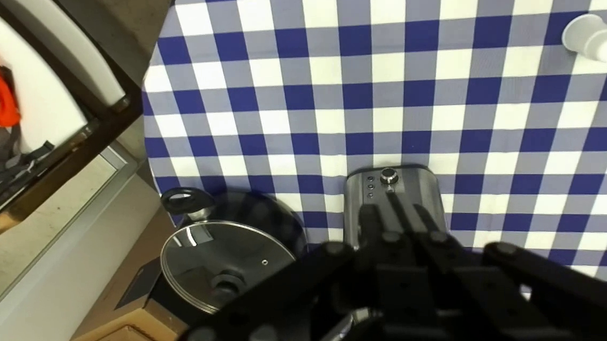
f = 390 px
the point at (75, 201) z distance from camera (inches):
58.3
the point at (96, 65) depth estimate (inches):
39.6
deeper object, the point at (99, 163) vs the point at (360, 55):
point at (99, 163)
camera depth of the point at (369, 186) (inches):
23.5
